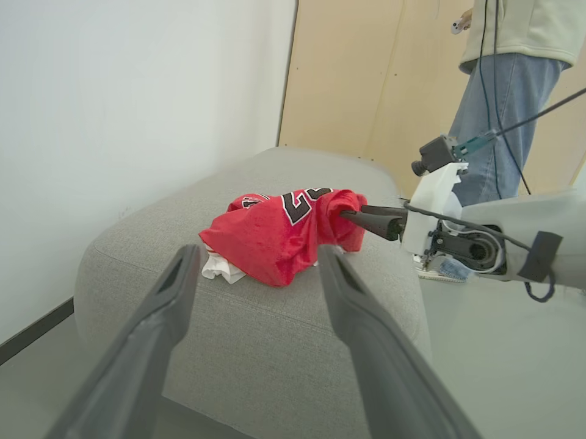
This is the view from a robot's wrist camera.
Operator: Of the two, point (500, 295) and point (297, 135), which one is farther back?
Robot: Point (297, 135)
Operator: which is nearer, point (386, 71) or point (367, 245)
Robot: Point (367, 245)
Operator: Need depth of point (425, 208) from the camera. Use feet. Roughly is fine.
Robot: 1ft
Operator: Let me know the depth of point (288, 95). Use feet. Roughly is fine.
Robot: 6ft
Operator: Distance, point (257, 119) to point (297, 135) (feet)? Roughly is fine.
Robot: 1ft
